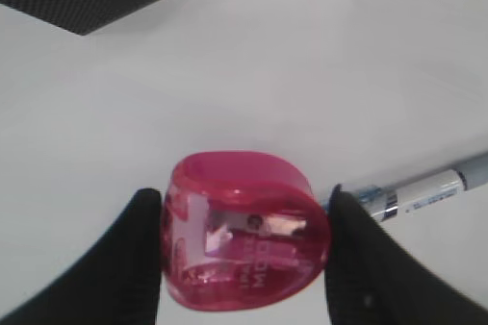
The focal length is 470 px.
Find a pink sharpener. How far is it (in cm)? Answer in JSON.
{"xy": [245, 228], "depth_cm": 10.7}
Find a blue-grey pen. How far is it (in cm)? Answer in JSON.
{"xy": [391, 203], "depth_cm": 21.6}
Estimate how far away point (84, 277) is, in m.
0.08
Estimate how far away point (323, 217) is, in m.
0.10
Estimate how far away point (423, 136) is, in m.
0.22
